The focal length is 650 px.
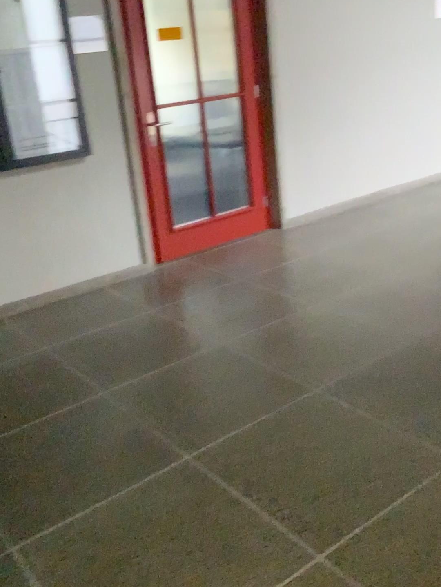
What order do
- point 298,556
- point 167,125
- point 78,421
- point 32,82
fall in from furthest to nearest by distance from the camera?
point 167,125, point 32,82, point 78,421, point 298,556

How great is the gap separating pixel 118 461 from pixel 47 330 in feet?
4.89

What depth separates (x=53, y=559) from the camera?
2068 millimetres

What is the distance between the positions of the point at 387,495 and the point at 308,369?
946 millimetres

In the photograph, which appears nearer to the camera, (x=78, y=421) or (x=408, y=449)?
(x=408, y=449)

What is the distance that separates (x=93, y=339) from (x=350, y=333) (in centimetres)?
139

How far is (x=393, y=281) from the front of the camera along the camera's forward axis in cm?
402

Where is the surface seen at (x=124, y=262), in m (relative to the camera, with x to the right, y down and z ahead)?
(-0.67, -0.22, 4.58)

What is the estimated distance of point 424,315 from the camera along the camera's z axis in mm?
3525

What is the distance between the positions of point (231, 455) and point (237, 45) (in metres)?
3.39

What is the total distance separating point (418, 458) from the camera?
236cm

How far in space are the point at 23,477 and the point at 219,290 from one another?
195 cm

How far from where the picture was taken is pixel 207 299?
13.2 feet

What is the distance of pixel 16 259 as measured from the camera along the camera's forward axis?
4.09m

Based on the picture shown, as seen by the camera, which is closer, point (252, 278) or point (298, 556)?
point (298, 556)

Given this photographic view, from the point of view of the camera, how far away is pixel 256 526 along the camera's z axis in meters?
2.12

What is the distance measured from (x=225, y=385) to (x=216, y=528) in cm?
95

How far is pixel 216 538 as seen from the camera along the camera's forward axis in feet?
6.83

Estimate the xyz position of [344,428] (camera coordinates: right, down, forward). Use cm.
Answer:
(49, 53, 259)

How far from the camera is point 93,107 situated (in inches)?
164

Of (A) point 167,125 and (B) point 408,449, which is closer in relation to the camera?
(B) point 408,449

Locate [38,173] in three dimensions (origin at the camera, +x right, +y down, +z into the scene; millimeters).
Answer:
(-1133, -744, 4040)

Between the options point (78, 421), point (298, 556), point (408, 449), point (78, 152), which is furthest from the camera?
point (78, 152)
